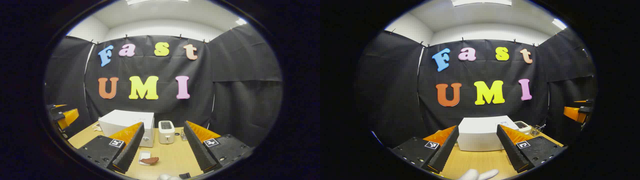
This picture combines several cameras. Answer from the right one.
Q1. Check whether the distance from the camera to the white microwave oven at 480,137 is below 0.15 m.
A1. no

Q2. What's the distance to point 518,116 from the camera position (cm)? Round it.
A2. 84 cm

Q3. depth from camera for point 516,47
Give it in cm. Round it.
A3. 89 cm

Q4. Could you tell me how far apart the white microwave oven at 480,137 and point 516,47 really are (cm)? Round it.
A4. 124 cm

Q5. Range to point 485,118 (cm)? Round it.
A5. 60 cm

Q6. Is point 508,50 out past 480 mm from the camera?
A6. yes

